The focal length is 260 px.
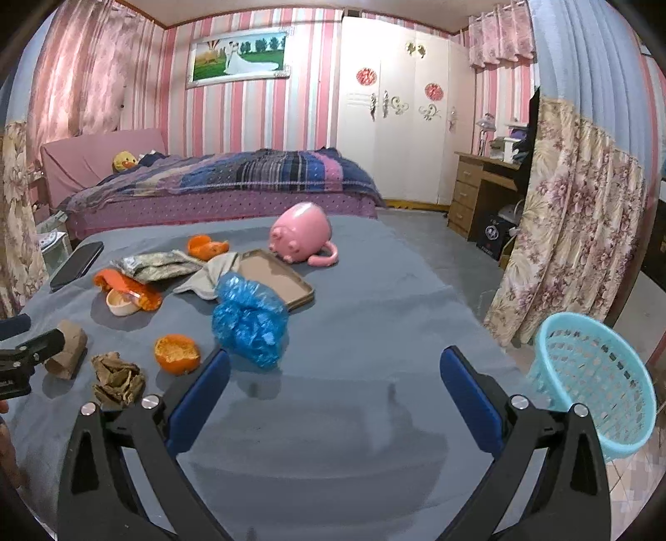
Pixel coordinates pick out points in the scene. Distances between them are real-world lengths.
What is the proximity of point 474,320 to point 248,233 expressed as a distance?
364 mm

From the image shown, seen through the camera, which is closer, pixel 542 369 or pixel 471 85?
pixel 542 369

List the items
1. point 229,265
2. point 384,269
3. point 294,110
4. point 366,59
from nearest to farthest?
point 229,265 < point 384,269 < point 366,59 < point 294,110

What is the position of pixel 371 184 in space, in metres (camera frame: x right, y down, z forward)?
(0.188, -0.439, 1.214)

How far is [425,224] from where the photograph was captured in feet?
7.431

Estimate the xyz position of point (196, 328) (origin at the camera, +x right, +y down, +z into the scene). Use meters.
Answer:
(-0.141, 0.058, 0.233)

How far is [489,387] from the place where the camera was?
0.236 ft

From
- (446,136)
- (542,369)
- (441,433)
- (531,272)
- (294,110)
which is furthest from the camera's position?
(294,110)

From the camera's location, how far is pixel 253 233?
41.3 cm

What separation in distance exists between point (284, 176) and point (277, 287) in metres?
1.003

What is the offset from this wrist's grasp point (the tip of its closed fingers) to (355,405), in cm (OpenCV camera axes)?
(1.5, 6.3, 4.6)

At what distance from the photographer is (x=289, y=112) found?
2620mm

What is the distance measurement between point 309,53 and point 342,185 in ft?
8.157

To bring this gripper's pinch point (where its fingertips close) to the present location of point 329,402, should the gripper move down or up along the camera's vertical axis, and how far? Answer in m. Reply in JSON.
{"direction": "down", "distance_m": 0.061}

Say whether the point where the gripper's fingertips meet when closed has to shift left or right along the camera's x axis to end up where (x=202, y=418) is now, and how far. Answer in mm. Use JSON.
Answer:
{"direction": "left", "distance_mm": 49}

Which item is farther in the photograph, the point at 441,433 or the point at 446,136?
the point at 446,136

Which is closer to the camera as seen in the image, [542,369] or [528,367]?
[542,369]

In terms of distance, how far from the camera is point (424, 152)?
95.53 inches

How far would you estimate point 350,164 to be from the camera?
1.302 meters

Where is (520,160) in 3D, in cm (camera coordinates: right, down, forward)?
(121.5, -72.8, 121.6)

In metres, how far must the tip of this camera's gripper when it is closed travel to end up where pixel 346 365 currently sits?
0.092

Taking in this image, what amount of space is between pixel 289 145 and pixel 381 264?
296.3 centimetres

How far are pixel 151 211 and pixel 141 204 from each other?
0.082 m

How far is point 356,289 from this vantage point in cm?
31.4

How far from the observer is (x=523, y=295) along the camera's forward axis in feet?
2.325

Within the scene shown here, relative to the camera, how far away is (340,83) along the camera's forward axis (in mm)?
2017

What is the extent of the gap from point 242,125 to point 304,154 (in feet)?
4.665
